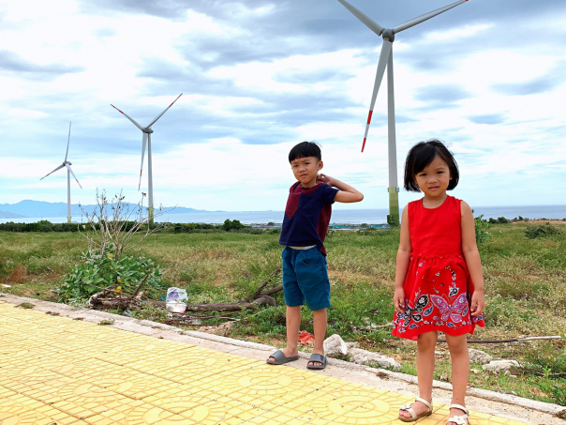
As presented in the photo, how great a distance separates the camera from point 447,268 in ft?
8.74

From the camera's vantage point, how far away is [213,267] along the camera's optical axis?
10.9 metres

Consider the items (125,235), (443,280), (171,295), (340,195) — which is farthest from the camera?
(125,235)

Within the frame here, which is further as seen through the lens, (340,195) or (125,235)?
(125,235)

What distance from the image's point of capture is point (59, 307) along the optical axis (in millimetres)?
6187

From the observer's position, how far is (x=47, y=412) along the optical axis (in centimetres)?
293

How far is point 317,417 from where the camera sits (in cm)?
277

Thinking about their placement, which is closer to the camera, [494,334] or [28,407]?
[28,407]

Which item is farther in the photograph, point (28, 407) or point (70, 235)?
point (70, 235)

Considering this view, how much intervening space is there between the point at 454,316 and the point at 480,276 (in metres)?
0.25

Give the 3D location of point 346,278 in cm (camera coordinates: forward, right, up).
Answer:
(898, 111, -115)

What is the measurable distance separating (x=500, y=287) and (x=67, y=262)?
9.13 m

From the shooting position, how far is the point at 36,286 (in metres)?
9.25

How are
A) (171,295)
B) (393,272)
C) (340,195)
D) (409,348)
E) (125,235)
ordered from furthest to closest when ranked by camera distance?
(393,272)
(125,235)
(171,295)
(409,348)
(340,195)

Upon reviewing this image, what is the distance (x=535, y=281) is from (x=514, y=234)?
10.9 m

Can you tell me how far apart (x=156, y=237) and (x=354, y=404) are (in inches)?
836

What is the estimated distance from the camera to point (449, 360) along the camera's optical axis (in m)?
4.66

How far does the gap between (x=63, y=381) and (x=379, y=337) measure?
309 cm

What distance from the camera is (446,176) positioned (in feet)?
8.86

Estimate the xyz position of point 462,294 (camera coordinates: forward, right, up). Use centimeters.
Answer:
(267, 93, -42)

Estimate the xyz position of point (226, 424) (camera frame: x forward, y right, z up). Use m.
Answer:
(2.70, -0.30, -1.10)

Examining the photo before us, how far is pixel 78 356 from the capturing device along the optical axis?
406 centimetres

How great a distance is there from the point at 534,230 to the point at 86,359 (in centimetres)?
1804
